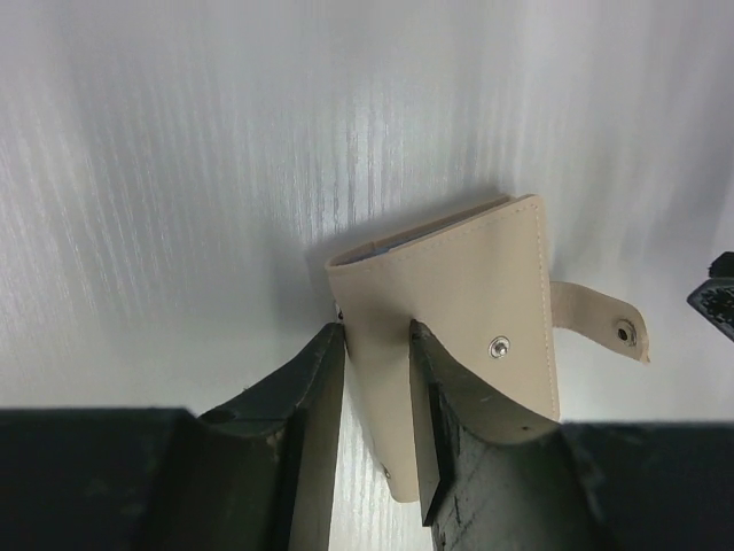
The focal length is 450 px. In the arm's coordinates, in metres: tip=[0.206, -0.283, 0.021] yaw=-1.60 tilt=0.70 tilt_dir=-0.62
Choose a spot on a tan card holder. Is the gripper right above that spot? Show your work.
Tan card holder: pixel (465, 274)
Going straight down, the gripper lands at: (375, 333)
Error right in the image ≈ 0.028 m
Error up in the image ≈ 0.019 m
Image right, in the arm's axes = (cos(yaw), sin(yaw)) = (cos(-1.60), sin(-1.60)) = (-0.029, -1.000)
Image up, in the arm's axes = (-sin(yaw), cos(yaw)) = (1.000, -0.029)
Move = error right × image right + error up × image up = 0.028 × (-0.029, -1.000) + 0.019 × (1.000, -0.029) = (0.018, -0.029) m
New position = tip + move = (0.206, -0.283) + (0.018, -0.029) = (0.224, -0.312) m
Distance to move = √(0.018² + (-0.029)²) = 0.034 m
Lined up (within 0.02 m)? 0.034 ≥ 0.02, so no
